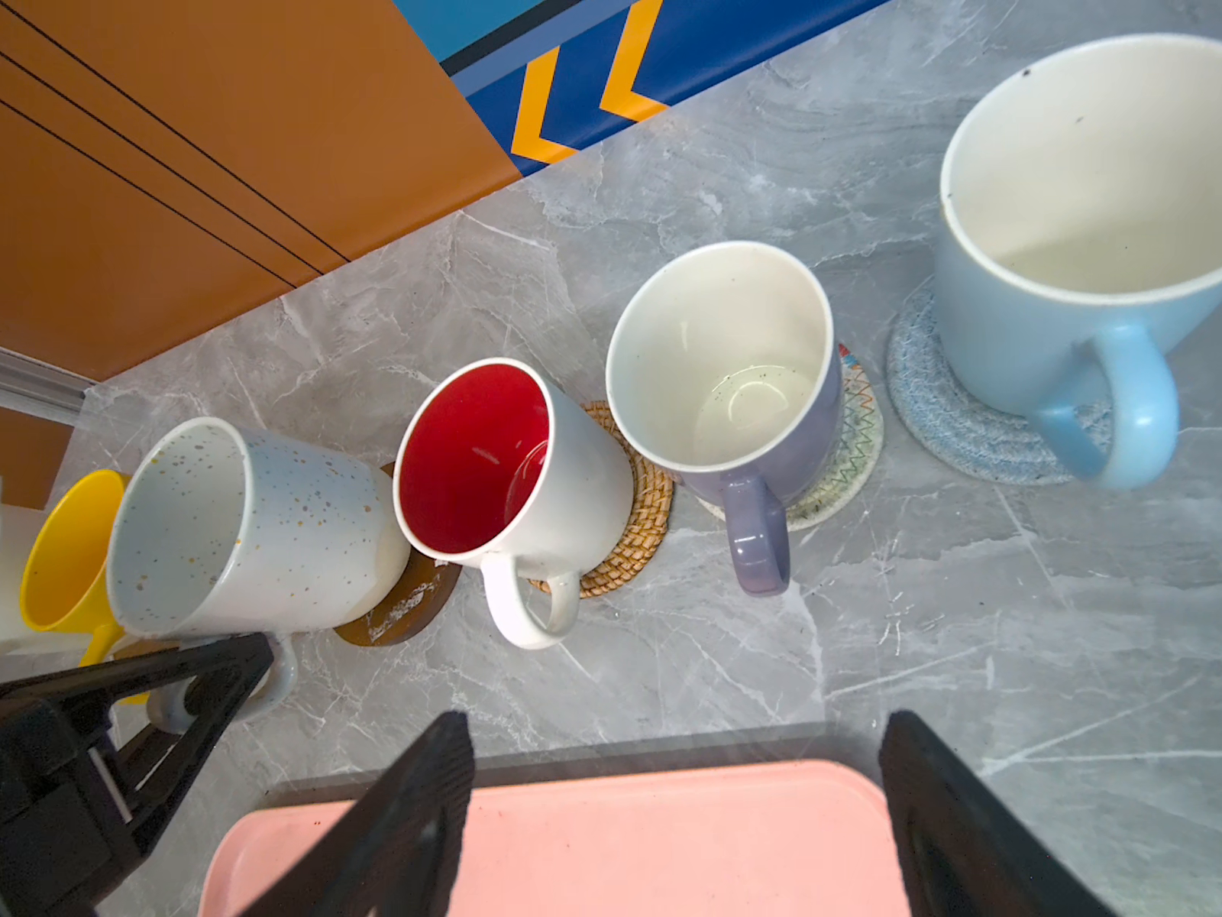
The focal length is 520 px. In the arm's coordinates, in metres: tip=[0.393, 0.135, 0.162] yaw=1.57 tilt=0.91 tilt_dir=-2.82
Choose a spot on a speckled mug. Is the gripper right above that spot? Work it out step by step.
Speckled mug: pixel (244, 532)
Where the gripper would land: (806, 696)
Gap right in the image ≈ -0.197 m
Gap up in the image ≈ 0.058 m
Image right, in the arm's axes = (cos(yaw), sin(yaw)) = (cos(1.57), sin(1.57)) = (0.001, 1.000)
Image up, in the arm's axes = (-sin(yaw), cos(yaw)) = (-1.000, 0.001)
Move = gap right × image right + gap up × image up = -0.197 × (0.001, 1.000) + 0.058 × (-1.000, 0.001) = (-0.058, -0.197) m
Target = tip + move = (0.393, 0.135) + (-0.058, -0.197) = (0.335, -0.062) m
Length of the move = √((-0.058)² + (-0.197)²) = 0.205 m
Lined up (within 0.02 m)? 0.205 ≥ 0.02, so no
